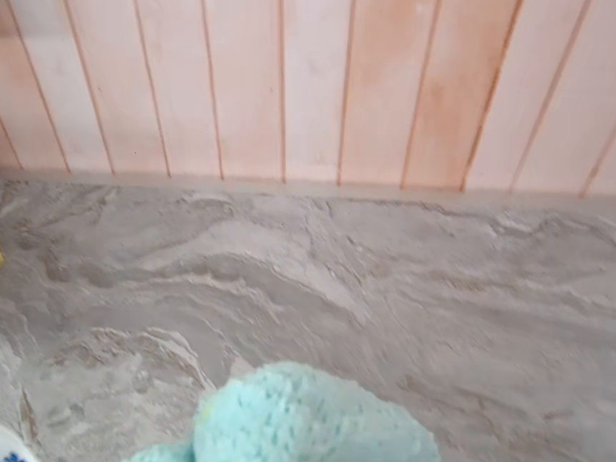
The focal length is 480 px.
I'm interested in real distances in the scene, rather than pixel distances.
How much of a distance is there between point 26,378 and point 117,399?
91 millimetres

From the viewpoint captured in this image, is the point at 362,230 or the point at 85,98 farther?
the point at 85,98

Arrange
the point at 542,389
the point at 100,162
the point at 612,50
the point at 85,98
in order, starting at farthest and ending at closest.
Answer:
the point at 100,162
the point at 85,98
the point at 612,50
the point at 542,389

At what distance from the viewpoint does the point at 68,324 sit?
0.426 metres

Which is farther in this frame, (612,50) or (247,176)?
(247,176)

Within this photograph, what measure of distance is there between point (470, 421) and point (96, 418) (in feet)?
0.974

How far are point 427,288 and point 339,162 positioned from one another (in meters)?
0.178

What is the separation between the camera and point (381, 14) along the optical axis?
47.0 centimetres

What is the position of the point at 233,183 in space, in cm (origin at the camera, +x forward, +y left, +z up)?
(57.8, 9.3, 5.2)

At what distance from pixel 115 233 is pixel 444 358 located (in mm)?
353

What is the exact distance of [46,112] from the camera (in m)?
0.560

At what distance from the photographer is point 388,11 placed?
1.535 ft

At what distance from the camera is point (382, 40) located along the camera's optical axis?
484 mm

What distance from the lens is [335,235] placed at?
505 mm

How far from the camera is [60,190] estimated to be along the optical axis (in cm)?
55.9

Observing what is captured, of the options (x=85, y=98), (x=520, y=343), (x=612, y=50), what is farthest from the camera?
(x=85, y=98)

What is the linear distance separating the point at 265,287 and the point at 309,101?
7.62 inches

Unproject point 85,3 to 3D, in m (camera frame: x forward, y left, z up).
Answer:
(0.479, 0.227, 0.213)

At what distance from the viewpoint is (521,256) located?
0.486 metres

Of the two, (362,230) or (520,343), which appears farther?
(362,230)

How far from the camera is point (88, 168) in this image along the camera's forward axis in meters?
0.607

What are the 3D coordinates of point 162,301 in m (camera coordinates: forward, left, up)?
(0.445, 0.143, -0.064)

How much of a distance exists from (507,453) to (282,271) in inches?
9.21
